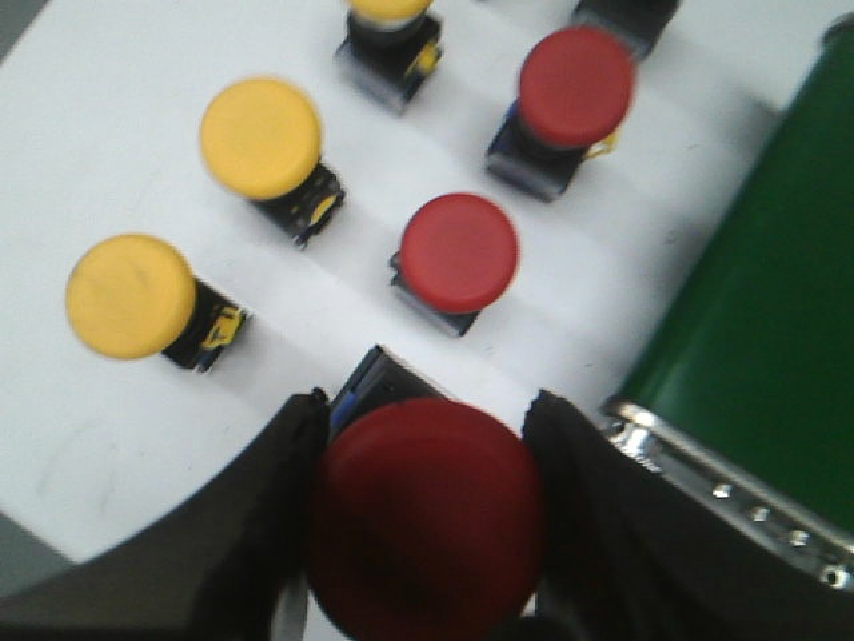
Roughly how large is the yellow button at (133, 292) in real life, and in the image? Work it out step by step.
Physical size ≈ 3.7 cm
Endpoints: (85, 341), (175, 251)
Apparent size = √((175 - 85)² + (341 - 251)²) = 127 px
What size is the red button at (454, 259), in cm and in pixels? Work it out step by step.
Physical size ≈ 3.8 cm
Endpoints: (426, 302), (492, 203)
Apparent size = √((492 - 426)² + (302 - 203)²) = 119 px
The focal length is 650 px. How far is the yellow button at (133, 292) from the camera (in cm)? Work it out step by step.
Distance from the camera = focal length × physical size / apparent size = 650 × 3.7 / 127 = 18.9 cm
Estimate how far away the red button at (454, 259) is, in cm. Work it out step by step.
Distance from the camera = focal length × physical size / apparent size = 650 × 3.8 / 119 = 20.8 cm
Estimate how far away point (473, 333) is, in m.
0.275
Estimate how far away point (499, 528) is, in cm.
10.1
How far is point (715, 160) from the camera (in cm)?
29.1
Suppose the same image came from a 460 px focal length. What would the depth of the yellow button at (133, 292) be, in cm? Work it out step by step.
Distance from the camera = focal length × physical size / apparent size = 460 × 3.7 / 127 = 13.4 cm
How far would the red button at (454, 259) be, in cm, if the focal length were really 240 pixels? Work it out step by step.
Distance from the camera = focal length × physical size / apparent size = 240 × 3.8 / 119 = 7.7 cm
